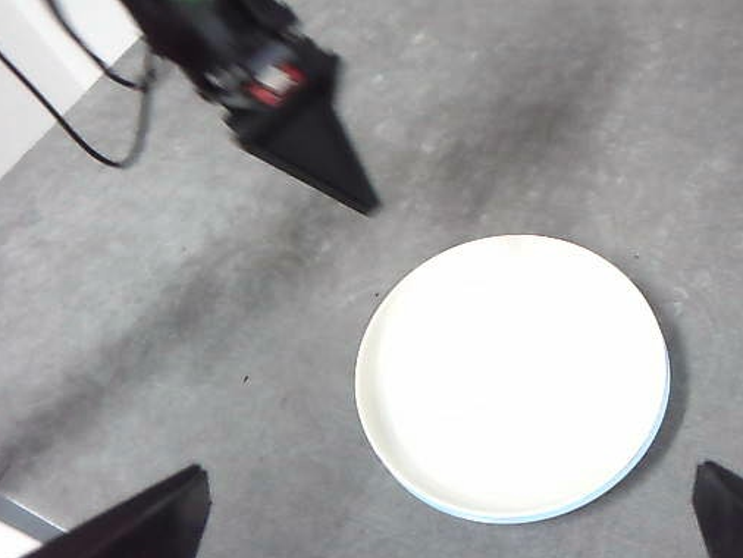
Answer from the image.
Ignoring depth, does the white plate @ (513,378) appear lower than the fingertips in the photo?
no
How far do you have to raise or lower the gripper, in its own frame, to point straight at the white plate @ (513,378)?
12.8 centimeters down
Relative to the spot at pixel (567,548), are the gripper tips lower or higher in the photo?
higher
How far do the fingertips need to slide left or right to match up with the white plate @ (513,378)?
4.3 centimeters right
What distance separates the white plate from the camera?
45.8 centimeters
